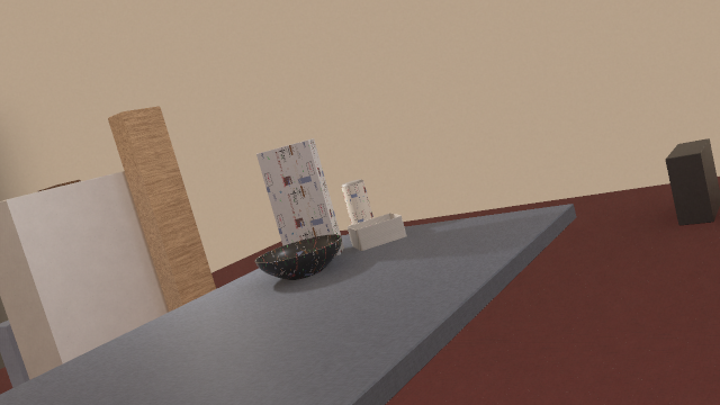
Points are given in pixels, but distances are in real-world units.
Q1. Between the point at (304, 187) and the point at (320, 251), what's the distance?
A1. 20.0 cm.

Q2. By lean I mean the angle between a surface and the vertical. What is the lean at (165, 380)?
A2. 90°.

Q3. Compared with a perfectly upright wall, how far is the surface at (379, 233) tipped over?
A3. 0°.

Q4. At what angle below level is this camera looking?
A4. 7°.

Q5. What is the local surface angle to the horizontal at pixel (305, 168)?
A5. 90°.

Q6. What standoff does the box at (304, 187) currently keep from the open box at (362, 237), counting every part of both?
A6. 1.9 cm.

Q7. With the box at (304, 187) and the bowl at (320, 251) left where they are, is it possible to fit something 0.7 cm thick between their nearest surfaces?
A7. Yes.

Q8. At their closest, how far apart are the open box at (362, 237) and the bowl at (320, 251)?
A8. 5.0 cm.

